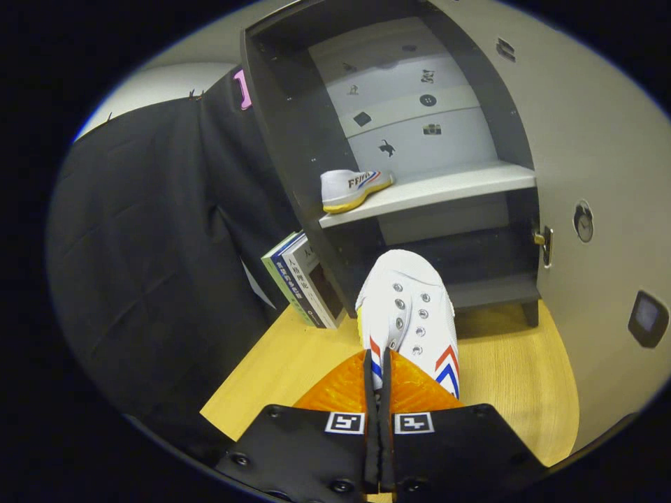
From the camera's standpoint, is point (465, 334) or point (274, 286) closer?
point (465, 334)

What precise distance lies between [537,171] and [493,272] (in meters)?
0.228

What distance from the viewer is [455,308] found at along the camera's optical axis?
1.011 ft

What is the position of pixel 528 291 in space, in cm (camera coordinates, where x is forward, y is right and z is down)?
(25.4, 29.0, 7.0)

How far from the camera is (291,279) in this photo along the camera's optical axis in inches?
20.40

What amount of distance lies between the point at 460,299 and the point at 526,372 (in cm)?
19.7

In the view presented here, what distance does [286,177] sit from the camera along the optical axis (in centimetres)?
31.9

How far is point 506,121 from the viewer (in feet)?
0.760

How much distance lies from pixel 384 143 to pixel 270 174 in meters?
0.474

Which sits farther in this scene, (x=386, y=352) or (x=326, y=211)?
(x=326, y=211)

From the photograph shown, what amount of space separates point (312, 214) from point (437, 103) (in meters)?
0.392

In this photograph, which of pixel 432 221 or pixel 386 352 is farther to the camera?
pixel 432 221

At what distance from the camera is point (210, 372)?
73.2cm

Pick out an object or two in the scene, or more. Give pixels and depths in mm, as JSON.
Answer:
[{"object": "open dark grey shoe cabinet", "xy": [292, 140], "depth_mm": 332}]

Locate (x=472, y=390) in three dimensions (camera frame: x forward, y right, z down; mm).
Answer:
(254, 205, 259)

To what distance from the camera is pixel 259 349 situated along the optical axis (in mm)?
596

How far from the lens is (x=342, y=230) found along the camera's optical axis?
418 mm

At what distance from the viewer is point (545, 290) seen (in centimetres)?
21.6
